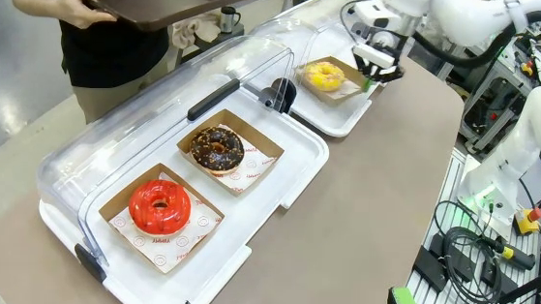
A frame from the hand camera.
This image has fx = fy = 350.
Which has fewer pixel columns between it and the image's right edge: the chocolate donut at pixel <216, 148> or the yellow sprinkled donut at pixel <325, 76>? the yellow sprinkled donut
Which half of the photo could you skip when looking for the red donut at pixel <160, 205>, left or right? right
If the yellow sprinkled donut at pixel <325, 76> were moved halfway toward the red donut at pixel <160, 205>, would it then be left of the red donut at pixel <160, 205> in the camera's view? no
Would pulling the white display tray at pixel <149, 292> to the left bring it closer to the centre of the photo? no
If the white display tray at pixel <149, 292> slid sideways at a constant speed, which way, left or right, would get it out of the photo later? right
